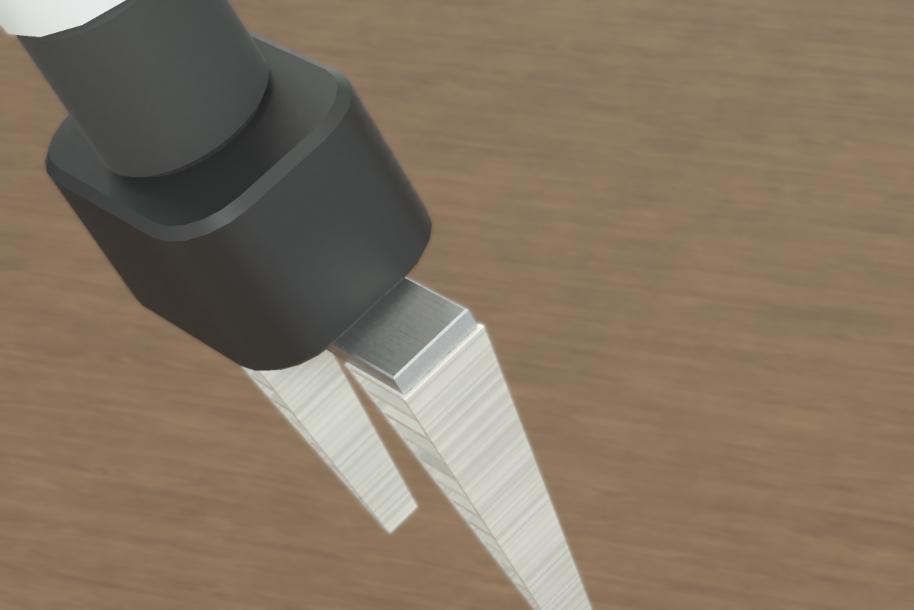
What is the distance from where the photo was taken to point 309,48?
3372 mm

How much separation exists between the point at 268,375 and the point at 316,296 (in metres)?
0.102

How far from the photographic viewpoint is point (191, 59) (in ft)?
2.111

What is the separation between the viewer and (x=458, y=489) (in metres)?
0.690

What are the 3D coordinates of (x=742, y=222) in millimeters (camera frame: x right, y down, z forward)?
(287, -83, 2943)

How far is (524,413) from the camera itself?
8.817 feet

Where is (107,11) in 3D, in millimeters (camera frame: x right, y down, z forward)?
(-75, -63, 631)

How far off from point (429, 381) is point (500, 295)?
221.3 centimetres

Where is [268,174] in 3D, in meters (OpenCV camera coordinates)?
(-0.042, -0.029, 0.644)

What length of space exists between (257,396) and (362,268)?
210.0 centimetres

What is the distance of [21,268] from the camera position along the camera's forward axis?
3.002 m

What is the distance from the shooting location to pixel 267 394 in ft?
2.545

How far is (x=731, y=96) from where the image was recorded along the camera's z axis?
317.4 cm

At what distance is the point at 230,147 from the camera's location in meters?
0.658

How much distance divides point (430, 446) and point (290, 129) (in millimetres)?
83

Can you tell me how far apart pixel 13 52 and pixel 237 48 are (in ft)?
9.291

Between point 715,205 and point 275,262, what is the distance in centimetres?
234.8

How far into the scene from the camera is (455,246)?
9.700 feet
